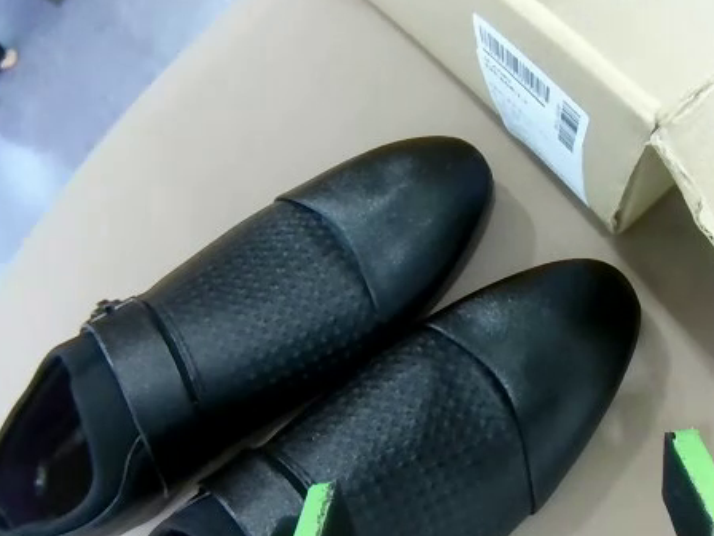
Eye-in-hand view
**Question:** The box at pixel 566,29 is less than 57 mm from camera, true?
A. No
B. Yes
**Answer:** A. No

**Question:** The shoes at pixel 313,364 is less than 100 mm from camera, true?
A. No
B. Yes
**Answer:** A. No

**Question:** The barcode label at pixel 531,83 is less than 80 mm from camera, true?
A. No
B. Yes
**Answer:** A. No

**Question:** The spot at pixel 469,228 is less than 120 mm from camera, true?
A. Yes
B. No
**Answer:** B. No

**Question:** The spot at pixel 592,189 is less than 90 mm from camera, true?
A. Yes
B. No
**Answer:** B. No

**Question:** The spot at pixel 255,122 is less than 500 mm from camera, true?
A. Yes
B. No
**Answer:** A. Yes

